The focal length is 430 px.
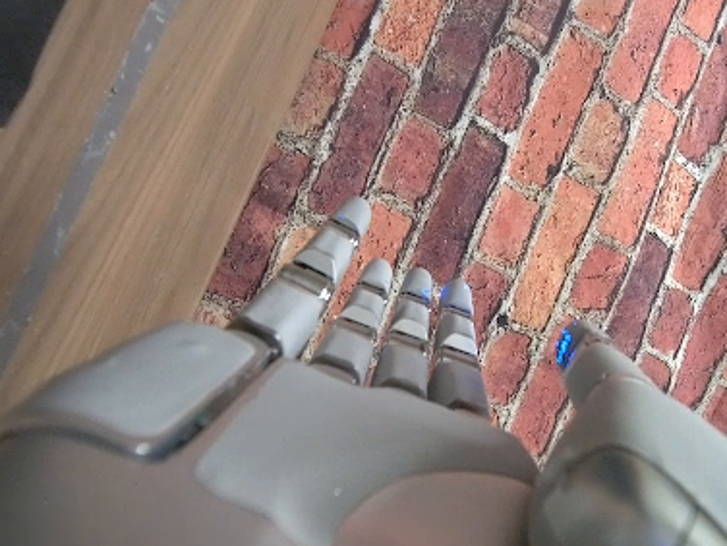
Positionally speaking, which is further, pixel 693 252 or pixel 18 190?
pixel 693 252

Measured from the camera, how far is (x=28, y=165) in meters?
0.21

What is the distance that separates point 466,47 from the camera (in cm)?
50.8

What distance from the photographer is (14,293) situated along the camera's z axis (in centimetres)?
23.4

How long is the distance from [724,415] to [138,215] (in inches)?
28.46

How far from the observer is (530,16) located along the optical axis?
0.50 m

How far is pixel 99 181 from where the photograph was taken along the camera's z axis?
0.26m

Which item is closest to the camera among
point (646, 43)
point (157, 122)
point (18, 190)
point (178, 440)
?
point (178, 440)

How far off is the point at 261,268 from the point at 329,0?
0.896 feet

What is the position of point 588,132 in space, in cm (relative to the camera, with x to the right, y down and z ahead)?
(28.5, -16.4, 50.5)

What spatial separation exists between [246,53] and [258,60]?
2.4 centimetres

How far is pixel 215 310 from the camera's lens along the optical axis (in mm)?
510

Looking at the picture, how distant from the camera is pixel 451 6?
50.8 cm

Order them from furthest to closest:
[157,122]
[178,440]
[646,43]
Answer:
1. [646,43]
2. [157,122]
3. [178,440]

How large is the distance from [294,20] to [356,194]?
17.3 cm

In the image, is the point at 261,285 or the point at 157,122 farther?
the point at 261,285

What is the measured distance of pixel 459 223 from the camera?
20.35 inches

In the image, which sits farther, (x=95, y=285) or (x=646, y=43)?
(x=646, y=43)

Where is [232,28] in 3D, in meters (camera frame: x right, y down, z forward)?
(-0.083, -0.151, 0.314)

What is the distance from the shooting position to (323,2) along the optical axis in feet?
1.51

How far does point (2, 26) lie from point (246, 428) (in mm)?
138

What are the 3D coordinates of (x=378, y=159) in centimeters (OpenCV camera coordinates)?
(2.1, -12.3, 51.5)

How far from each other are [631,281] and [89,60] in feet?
1.85
